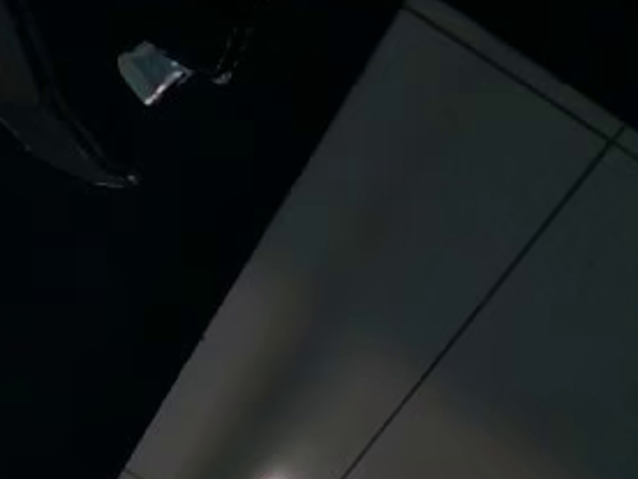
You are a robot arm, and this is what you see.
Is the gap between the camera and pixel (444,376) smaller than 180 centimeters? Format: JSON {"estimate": true}
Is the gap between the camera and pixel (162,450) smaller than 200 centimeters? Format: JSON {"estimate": true}
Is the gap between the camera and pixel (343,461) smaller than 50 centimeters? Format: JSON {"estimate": false}
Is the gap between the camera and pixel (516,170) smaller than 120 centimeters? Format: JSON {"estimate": true}
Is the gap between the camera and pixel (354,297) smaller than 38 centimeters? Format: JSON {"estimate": false}
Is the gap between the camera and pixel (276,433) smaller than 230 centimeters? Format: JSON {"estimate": true}
